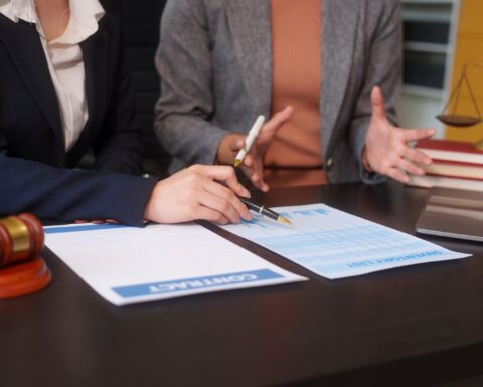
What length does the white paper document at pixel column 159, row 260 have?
27.8 cm

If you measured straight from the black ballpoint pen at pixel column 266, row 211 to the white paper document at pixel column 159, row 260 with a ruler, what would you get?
20.8 cm

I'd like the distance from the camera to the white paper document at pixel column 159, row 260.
110.1 cm

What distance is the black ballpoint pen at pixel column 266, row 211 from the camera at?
126.6 cm

